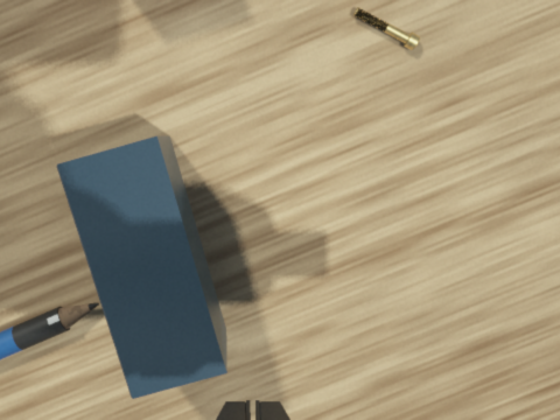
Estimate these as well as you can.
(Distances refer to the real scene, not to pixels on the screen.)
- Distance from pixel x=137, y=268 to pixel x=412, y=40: 4 in
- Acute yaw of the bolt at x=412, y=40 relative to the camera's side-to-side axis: 27°
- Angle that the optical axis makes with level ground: 80°
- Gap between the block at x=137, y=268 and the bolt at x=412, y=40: 3 in
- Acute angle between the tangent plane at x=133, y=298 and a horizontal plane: 0°
